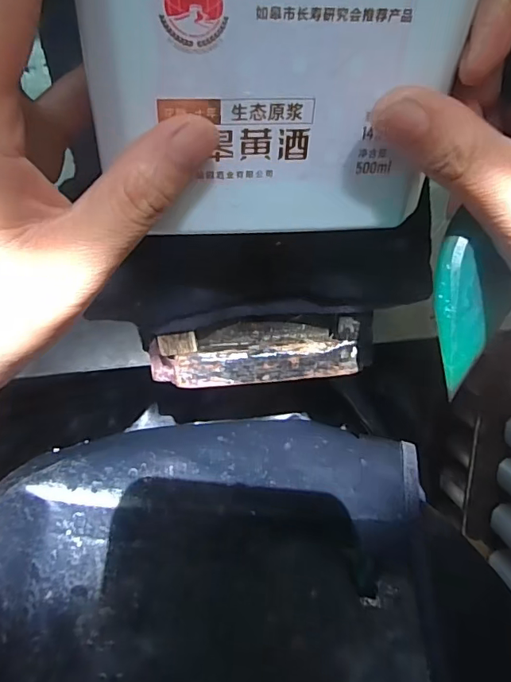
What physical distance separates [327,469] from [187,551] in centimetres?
8.1

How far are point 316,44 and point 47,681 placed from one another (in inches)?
8.34

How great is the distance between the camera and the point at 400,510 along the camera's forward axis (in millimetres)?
233

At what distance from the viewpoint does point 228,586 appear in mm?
197

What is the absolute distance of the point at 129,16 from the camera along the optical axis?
0.382ft

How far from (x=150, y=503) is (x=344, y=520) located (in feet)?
0.282

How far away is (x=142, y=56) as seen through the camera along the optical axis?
0.403 feet

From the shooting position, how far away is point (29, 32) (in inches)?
4.21

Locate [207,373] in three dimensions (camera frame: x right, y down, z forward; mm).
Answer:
(-22, 14, 229)

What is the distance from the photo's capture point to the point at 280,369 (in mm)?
232

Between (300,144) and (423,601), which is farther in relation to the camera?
(423,601)

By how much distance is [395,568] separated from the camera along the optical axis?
0.693 feet

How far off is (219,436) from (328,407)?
0.124 meters

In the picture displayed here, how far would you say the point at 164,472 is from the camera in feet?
0.751

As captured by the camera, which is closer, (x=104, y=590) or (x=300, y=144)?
(x=300, y=144)

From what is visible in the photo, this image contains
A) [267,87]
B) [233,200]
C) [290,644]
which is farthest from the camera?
[290,644]

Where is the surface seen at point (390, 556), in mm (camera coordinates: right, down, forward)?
(57, 90, 214)

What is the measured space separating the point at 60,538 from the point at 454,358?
0.545 ft

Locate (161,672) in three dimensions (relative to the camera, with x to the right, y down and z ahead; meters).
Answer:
(-0.032, 0.112, 0.176)

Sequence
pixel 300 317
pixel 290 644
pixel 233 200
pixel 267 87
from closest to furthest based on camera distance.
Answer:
pixel 267 87 < pixel 233 200 < pixel 290 644 < pixel 300 317

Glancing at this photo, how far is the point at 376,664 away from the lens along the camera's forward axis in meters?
0.187

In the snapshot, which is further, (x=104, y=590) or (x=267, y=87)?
(x=104, y=590)

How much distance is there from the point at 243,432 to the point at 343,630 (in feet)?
0.323
